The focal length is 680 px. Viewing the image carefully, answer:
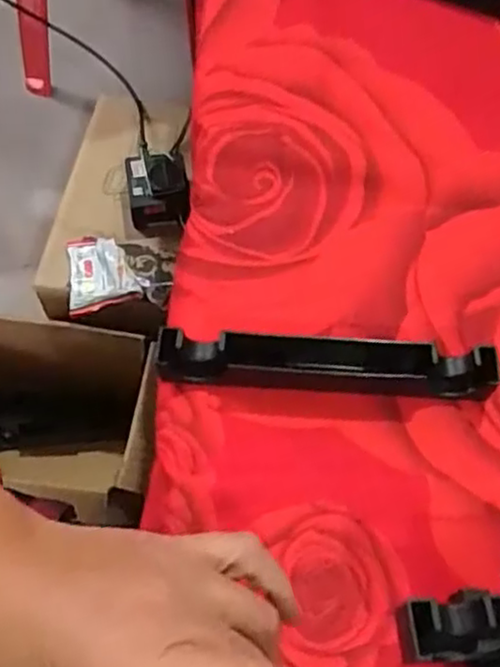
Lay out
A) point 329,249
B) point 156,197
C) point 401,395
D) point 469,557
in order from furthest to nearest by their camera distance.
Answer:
point 156,197, point 329,249, point 401,395, point 469,557

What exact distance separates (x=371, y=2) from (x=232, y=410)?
0.401 meters

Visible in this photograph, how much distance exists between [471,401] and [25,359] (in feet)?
2.009

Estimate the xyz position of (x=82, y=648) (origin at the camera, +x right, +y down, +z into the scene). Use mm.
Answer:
(-56, 106, 235)

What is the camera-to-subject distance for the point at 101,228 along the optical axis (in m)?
0.838

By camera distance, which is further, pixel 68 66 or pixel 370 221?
pixel 68 66

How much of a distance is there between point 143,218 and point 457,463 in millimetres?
546

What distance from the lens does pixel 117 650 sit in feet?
0.762

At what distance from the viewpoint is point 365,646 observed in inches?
13.45

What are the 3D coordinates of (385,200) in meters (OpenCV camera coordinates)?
(0.096, -0.095, 0.476)

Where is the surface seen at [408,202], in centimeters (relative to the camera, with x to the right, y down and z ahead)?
(11.3, -9.4, 47.7)

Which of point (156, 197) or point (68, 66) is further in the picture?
point (68, 66)

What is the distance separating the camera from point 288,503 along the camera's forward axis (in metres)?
0.375

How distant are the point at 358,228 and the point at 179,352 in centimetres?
16.1

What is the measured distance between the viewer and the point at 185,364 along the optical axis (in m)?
0.409

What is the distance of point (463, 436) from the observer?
40.0cm

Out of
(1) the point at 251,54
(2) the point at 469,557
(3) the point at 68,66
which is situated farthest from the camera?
(3) the point at 68,66

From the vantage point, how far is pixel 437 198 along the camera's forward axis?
0.480 meters

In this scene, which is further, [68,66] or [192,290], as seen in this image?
[68,66]

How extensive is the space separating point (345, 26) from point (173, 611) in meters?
0.495

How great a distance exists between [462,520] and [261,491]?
11.0 cm

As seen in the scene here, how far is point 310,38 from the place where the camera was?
1.813ft

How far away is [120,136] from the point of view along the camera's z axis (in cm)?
89.1
